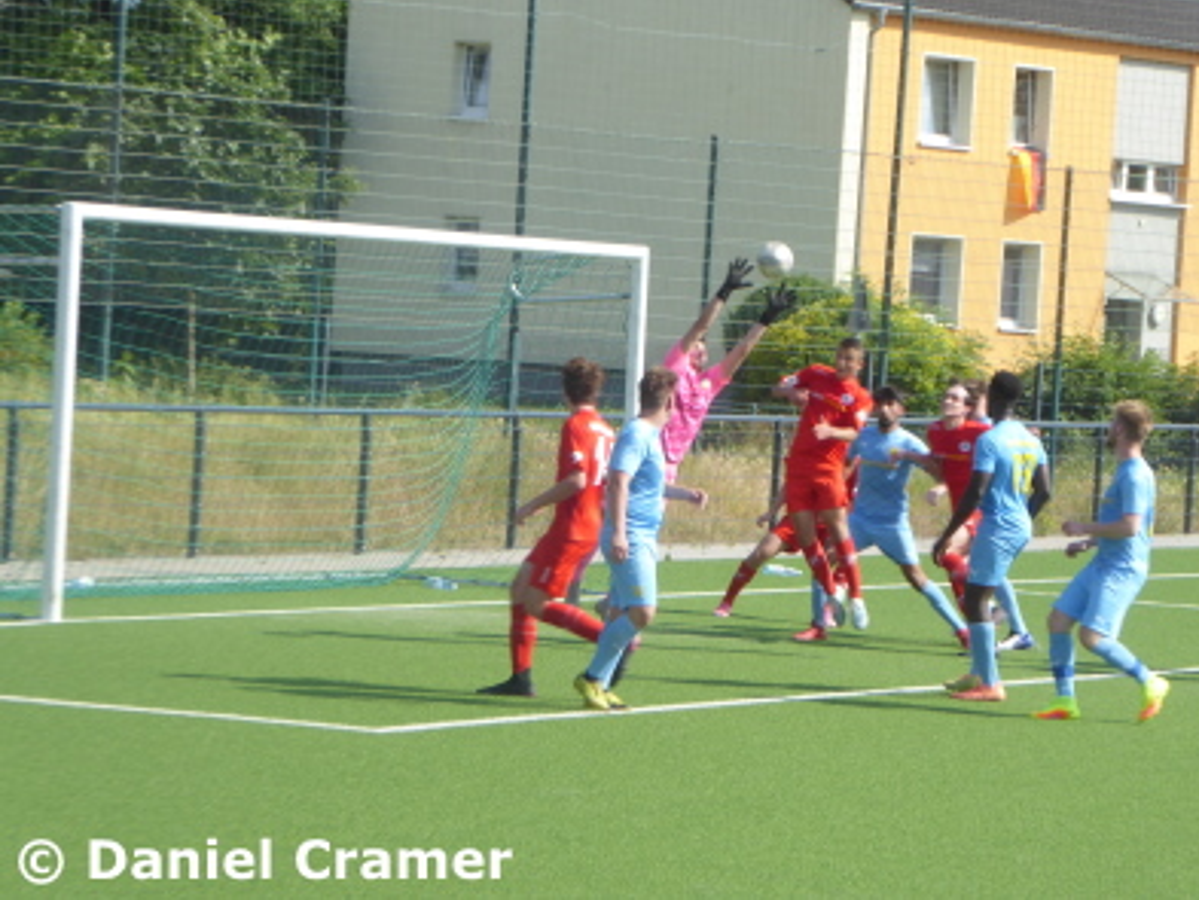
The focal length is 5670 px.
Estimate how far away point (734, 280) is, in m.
38.745
